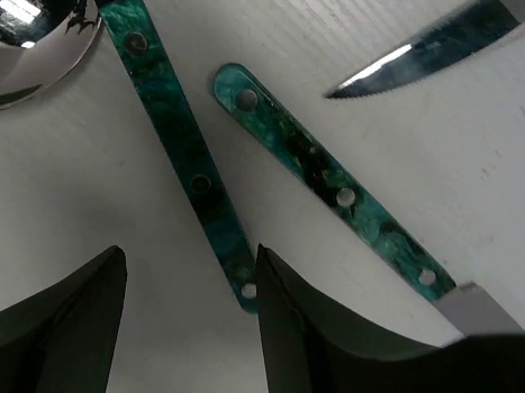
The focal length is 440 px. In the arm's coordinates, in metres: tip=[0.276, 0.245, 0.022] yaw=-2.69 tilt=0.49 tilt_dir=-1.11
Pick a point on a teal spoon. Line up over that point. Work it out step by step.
Teal spoon: pixel (158, 100)
Spot straight below the gripper: (191, 239)
Gap right in the picture ≈ -0.009 m
Gap up in the picture ≈ 0.052 m
Picture right, in the arm's axes = (cos(yaw), sin(yaw)) = (cos(-2.69), sin(-2.69)) = (-0.900, -0.436)
Picture up, in the arm's axes = (-sin(yaw), cos(yaw)) = (0.436, -0.900)
Move = gap right × picture right + gap up × picture up = -0.009 × (-0.900, -0.436) + 0.052 × (0.436, -0.900) = (0.031, -0.043) m
Goal = tip + move = (0.276, 0.245) + (0.031, -0.043) = (0.307, 0.202) m
Distance to move = √(0.031² + (-0.043)²) = 0.053 m
Lined up to begin with (within 0.02 m)? 0.053 ≥ 0.02, so no
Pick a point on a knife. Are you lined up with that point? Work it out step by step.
Knife: pixel (444, 33)
Spot straight below the gripper: (191, 239)
Gap right in the picture ≈ 0.076 m
Gap up in the picture ≈ 0.072 m
Picture right, in the arm's axes = (cos(yaw), sin(yaw)) = (cos(-2.69), sin(-2.69)) = (-0.900, -0.436)
Picture up, in the arm's axes = (-sin(yaw), cos(yaw)) = (0.436, -0.900)
Move = gap right × picture right + gap up × picture up = 0.076 × (-0.900, -0.436) + 0.072 × (0.436, -0.900) = (-0.037, -0.098) m
Goal = tip + move = (0.276, 0.245) + (-0.037, -0.098) = (0.239, 0.147) m
Distance to move = √((-0.037)² + (-0.098)²) = 0.105 m
Lined up (within 0.02 m)? 0.105 ≥ 0.02, so no
